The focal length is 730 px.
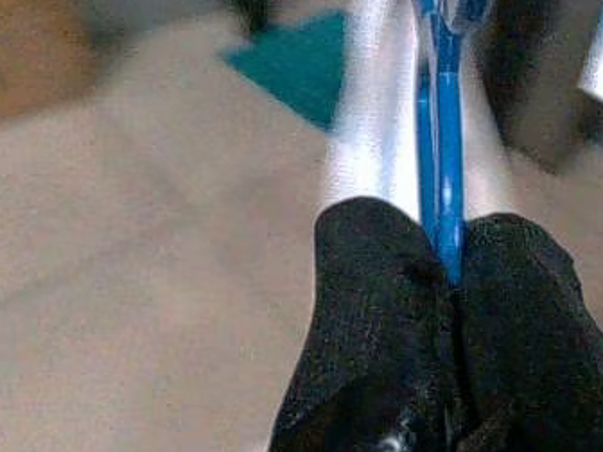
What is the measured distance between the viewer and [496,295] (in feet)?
0.24

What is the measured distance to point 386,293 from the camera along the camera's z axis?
0.07 meters

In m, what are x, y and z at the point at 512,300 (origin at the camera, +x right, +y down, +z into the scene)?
(0.021, 0.007, 0.070)

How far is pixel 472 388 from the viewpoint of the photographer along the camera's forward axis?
67 millimetres

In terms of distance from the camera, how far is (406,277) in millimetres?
78

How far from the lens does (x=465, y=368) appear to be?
0.229ft

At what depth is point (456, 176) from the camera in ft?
0.31

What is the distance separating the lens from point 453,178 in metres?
0.10

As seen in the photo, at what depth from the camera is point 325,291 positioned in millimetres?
78

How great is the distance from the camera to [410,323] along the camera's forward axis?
7.1 centimetres
